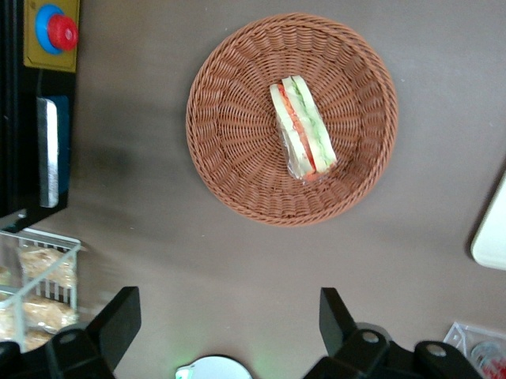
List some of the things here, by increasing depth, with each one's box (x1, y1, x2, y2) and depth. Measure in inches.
- wrapped sandwich: [270, 76, 337, 182]; 15.0 in
- red emergency stop button: [47, 14, 78, 51]; 15.6 in
- black machine: [0, 0, 77, 232]; 15.7 in
- brown wicker basket: [187, 13, 398, 226]; 19.2 in
- packaged bread: [18, 246, 77, 288]; 22.2 in
- white wire basket: [0, 228, 81, 352]; 22.3 in
- clear plastic container: [444, 322, 506, 379]; 22.8 in
- packaged bread: [23, 295, 78, 334]; 23.9 in

